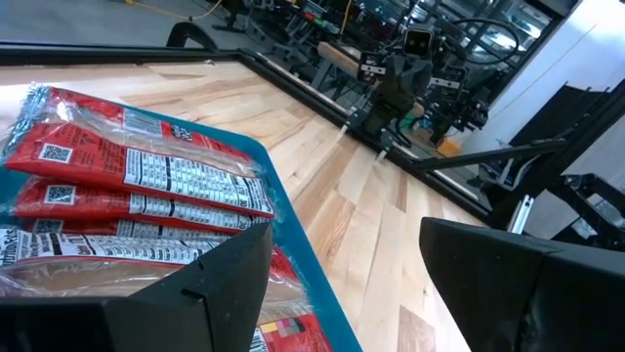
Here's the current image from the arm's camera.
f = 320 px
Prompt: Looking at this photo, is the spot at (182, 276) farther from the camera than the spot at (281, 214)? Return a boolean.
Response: false

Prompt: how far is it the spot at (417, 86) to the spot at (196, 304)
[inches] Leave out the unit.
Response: 23.6

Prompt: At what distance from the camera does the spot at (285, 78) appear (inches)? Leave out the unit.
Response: 31.4

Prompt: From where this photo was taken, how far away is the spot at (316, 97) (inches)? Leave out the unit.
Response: 31.7

